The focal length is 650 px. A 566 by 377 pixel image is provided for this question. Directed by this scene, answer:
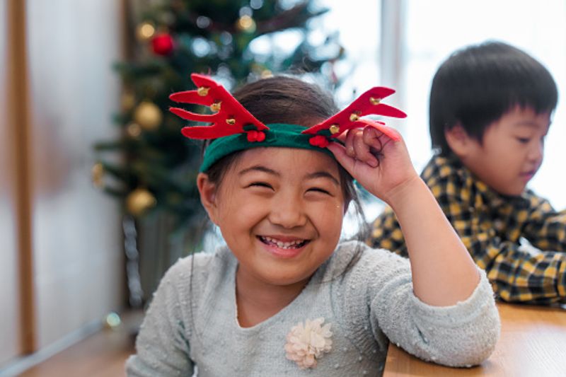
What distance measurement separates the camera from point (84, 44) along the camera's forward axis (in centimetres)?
286

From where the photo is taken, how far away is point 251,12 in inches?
101

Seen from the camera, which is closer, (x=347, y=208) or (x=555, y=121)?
(x=347, y=208)

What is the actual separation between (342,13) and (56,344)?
204cm

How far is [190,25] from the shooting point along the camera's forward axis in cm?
262

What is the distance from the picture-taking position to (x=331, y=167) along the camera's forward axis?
3.28ft

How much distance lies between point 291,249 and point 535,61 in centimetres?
64

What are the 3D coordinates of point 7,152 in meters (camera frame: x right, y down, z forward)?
(-0.99, -0.13, 2.33)

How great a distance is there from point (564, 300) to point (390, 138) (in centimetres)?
42

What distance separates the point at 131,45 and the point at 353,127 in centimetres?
258

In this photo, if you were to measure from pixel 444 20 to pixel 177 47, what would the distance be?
4.48 feet

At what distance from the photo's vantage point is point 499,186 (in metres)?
1.25

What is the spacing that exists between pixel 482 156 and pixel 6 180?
1.74 m

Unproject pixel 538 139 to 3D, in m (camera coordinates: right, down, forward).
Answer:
(0.49, -0.09, 1.24)

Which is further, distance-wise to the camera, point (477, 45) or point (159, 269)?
point (159, 269)

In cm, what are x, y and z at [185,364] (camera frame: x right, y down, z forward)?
(-18, 33, 121)

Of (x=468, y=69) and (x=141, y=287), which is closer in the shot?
(x=468, y=69)

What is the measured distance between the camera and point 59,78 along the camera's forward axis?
2652mm

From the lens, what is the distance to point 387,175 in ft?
3.00

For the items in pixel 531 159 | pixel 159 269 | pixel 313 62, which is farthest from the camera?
pixel 159 269

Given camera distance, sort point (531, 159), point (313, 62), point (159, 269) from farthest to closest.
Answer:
point (159, 269)
point (313, 62)
point (531, 159)

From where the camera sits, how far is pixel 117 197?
2.73m

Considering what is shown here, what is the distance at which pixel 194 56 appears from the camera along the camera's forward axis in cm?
254
